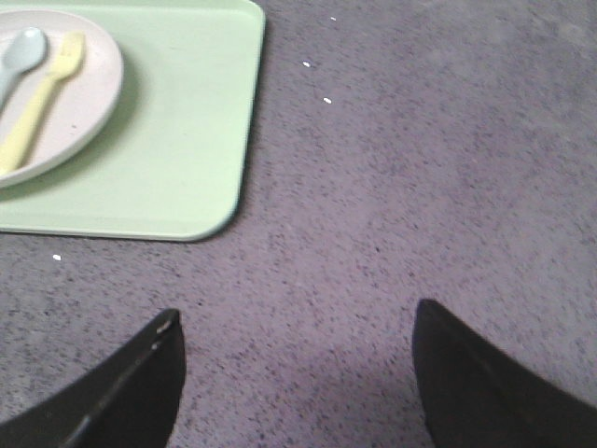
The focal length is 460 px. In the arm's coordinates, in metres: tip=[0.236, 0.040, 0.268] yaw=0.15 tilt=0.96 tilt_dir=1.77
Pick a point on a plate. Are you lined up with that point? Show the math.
Plate: pixel (84, 103)
Going straight down, the gripper lands at: (328, 440)
Offset right in the picture ≈ -0.189 m
Offset up in the picture ≈ 0.254 m
Picture right, in the arm's axes = (cos(yaw), sin(yaw)) = (cos(0.15), sin(0.15)) = (0.989, 0.149)
Picture up, in the arm's axes = (-sin(yaw), cos(yaw)) = (-0.149, 0.989)
Move = offset right * picture right + offset up * picture up = -0.189 * (0.989, 0.149) + 0.254 * (-0.149, 0.989) = (-0.225, 0.223) m
Target = tip + move = (0.236, 0.040) + (-0.225, 0.223) = (0.011, 0.263) m
Length of the move = sqrt((-0.225)^2 + 0.223^2) = 0.317 m
Lined up (within 0.02 m)? 0.317 >= 0.02, so no
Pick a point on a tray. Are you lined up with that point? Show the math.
Tray: pixel (159, 176)
Going straight down, the gripper lands at: (328, 440)
Offset right in the picture ≈ -0.117 m
Offset up in the picture ≈ 0.178 m
Picture right, in the arm's axes = (cos(yaw), sin(yaw)) = (cos(0.15), sin(0.15)) = (0.989, 0.149)
Picture up, in the arm's axes = (-sin(yaw), cos(yaw)) = (-0.149, 0.989)
Move = offset right * picture right + offset up * picture up = -0.117 * (0.989, 0.149) + 0.178 * (-0.149, 0.989) = (-0.142, 0.159) m
Target = tip + move = (0.236, 0.040) + (-0.142, 0.159) = (0.094, 0.199) m
Length of the move = sqrt((-0.142)^2 + 0.159^2) = 0.213 m
Lined up (within 0.02 m)? 0.213 >= 0.02, so no
